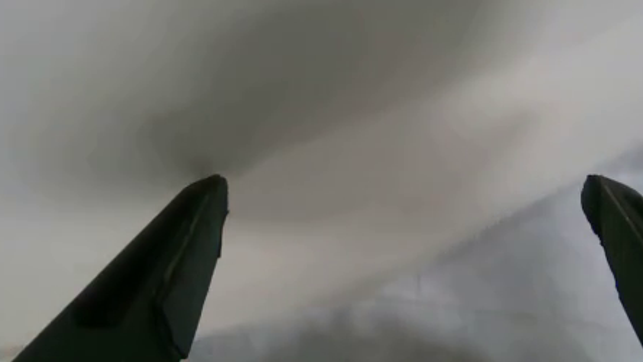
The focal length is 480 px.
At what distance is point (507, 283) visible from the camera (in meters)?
0.657

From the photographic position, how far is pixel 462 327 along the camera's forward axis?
0.671m

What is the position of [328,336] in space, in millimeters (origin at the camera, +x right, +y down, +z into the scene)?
(13, 253, 758)

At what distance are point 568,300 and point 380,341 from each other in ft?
0.935

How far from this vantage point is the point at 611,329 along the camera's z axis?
587 millimetres

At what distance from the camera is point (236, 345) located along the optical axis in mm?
826

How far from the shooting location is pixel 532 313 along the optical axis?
0.635m

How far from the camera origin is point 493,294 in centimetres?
66.2

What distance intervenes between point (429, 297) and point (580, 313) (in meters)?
0.213

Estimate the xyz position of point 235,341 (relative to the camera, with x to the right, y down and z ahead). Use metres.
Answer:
(-0.147, 0.279, 0.830)

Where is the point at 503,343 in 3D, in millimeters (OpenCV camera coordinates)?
(262, 235, 643)

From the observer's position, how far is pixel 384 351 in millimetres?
714

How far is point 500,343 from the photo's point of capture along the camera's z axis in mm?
645

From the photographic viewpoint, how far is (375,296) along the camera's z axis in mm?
737
